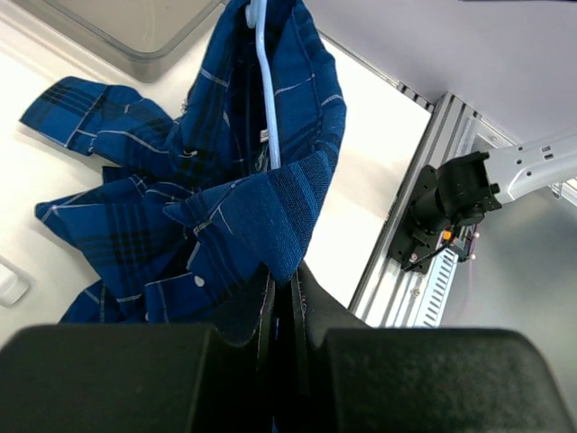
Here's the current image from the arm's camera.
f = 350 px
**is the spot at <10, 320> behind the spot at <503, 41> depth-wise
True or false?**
False

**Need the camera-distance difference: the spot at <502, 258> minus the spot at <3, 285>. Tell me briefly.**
Roughly 25.4 centimetres farther from the camera.

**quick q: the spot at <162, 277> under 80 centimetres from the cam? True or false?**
True

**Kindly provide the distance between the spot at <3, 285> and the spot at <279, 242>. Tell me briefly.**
Looks like 39.1 centimetres.

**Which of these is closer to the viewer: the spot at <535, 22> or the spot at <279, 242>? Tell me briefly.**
The spot at <279, 242> is closer.

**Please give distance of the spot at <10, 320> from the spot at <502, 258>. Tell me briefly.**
72.0 centimetres or so.

